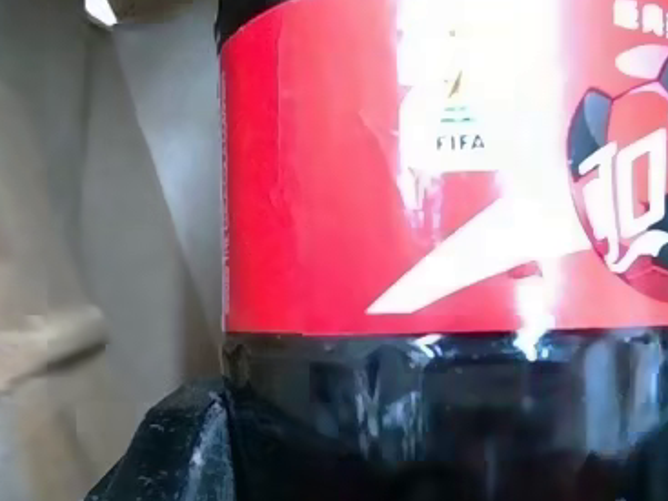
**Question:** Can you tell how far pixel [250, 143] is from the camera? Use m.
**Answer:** It's 0.081 m away.

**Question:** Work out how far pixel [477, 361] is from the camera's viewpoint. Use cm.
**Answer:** Maybe 6.6 cm.

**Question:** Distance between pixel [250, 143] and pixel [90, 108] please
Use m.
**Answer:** They're about 0.141 m apart.

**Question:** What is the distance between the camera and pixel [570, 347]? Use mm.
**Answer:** Looks like 67 mm.

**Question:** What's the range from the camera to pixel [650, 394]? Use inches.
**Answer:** Depth: 2.7 in.

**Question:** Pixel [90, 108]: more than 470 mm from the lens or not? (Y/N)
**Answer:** N

